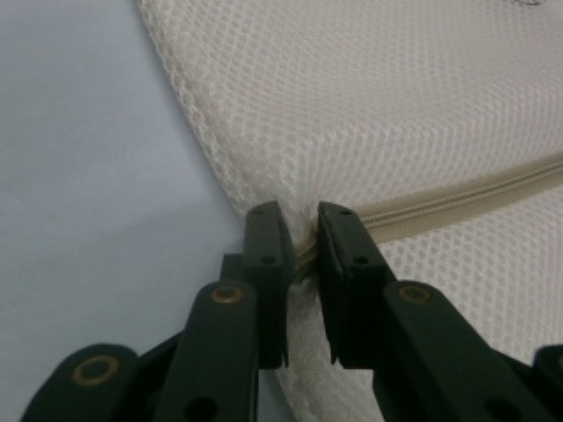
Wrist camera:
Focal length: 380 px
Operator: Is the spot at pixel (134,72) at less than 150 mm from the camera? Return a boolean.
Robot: True
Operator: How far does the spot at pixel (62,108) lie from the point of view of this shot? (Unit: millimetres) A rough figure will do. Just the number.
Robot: 112
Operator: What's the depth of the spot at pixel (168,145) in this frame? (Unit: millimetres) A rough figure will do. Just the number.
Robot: 104
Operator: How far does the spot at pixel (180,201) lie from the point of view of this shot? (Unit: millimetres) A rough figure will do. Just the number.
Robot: 100
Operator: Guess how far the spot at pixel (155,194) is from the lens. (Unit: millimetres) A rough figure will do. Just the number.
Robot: 100
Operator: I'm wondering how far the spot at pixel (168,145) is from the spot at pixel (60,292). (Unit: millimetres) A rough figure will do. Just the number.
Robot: 49
